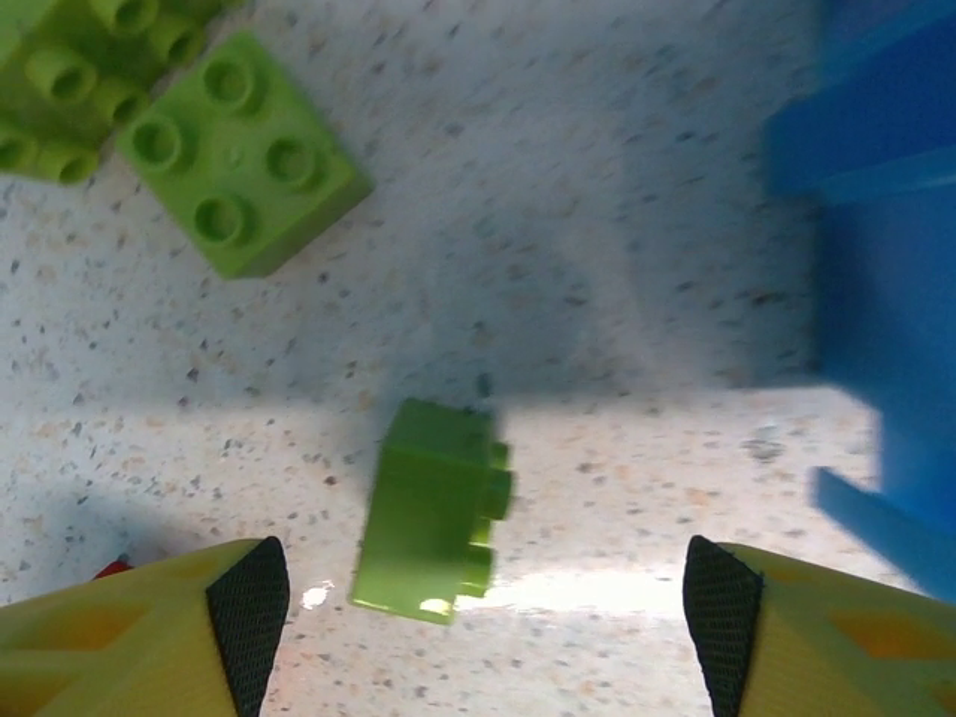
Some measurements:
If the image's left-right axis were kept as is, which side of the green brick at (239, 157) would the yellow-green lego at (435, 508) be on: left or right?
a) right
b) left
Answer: a
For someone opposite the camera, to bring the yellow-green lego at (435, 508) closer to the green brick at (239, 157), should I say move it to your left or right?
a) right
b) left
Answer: a
